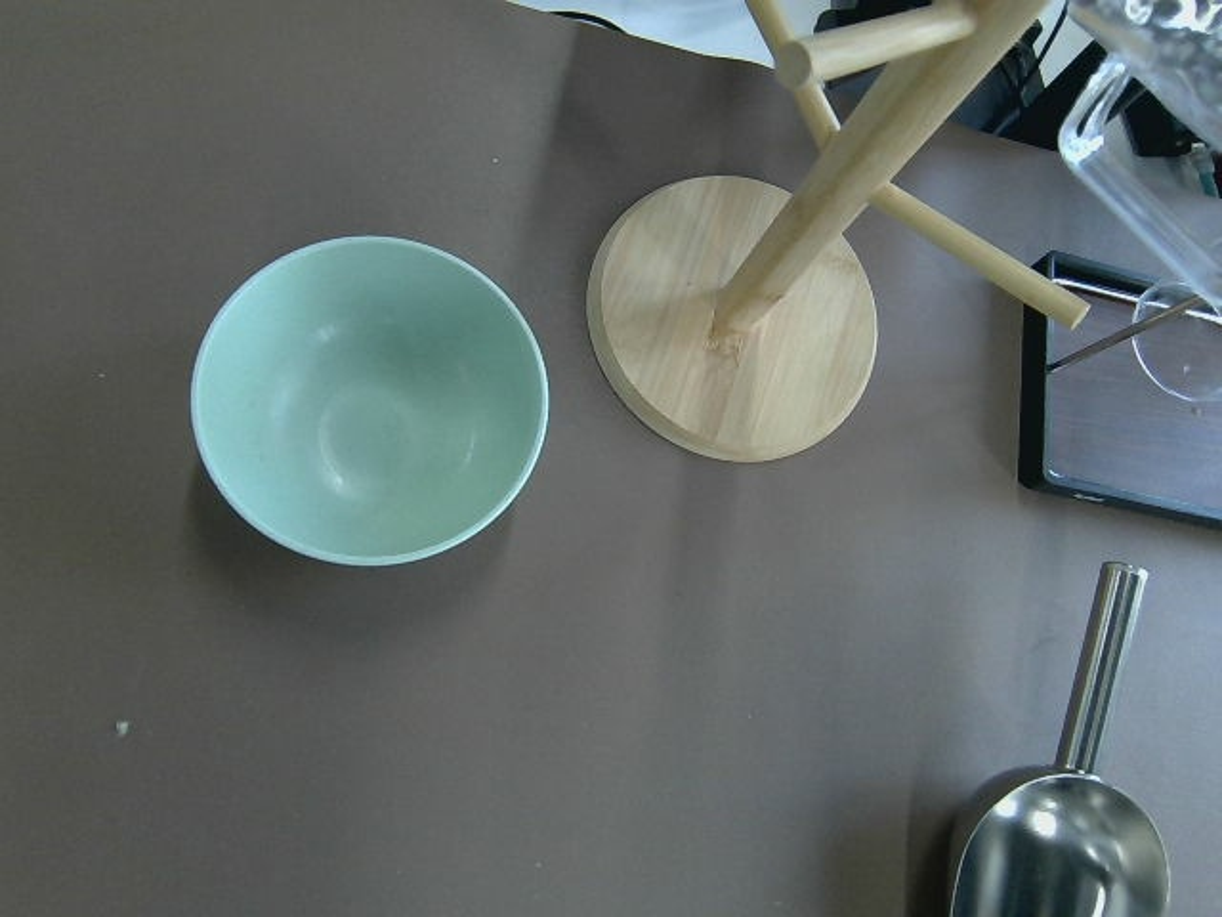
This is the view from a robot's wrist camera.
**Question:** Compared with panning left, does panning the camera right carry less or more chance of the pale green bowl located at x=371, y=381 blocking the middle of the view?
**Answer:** less

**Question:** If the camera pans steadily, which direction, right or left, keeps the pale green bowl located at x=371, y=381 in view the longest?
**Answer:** left

